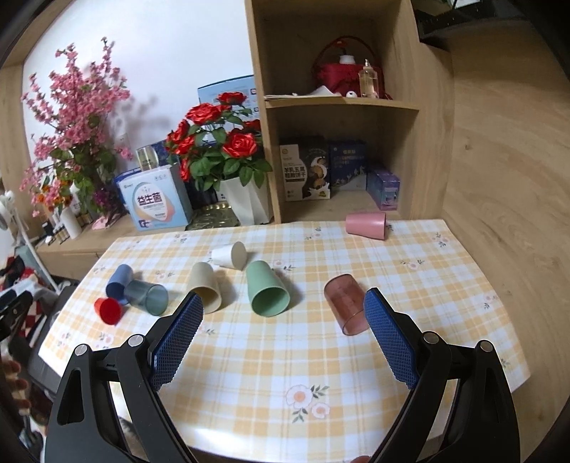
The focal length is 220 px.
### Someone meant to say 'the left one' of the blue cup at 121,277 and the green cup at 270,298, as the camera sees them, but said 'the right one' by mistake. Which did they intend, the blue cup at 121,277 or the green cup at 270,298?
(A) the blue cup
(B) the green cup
A

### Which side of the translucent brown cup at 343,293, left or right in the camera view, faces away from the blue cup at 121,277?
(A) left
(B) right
B

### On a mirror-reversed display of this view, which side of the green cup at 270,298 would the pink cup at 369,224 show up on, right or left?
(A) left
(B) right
A

